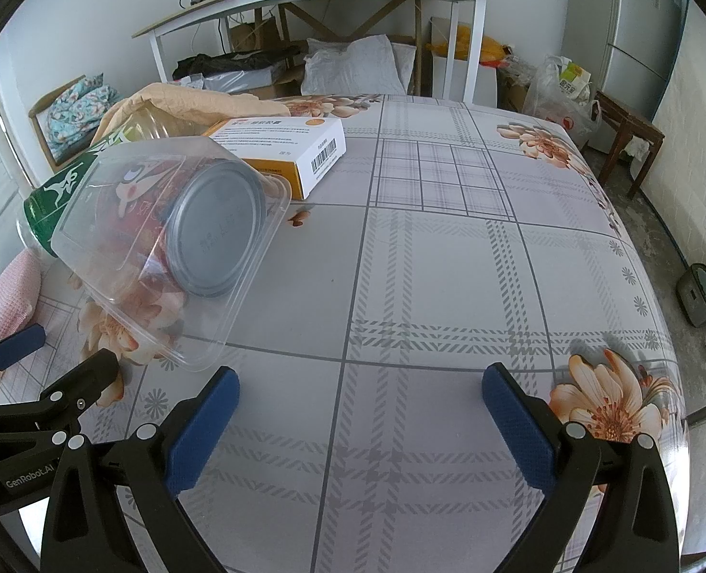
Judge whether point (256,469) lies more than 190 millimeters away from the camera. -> No
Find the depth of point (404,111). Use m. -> It's 0.277 meters away.
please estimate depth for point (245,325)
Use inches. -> 5.4 inches or so.
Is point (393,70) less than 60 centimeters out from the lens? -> No
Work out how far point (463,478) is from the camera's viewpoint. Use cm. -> That's 8.9 centimeters.
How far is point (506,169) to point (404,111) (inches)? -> Close to 5.3 inches.
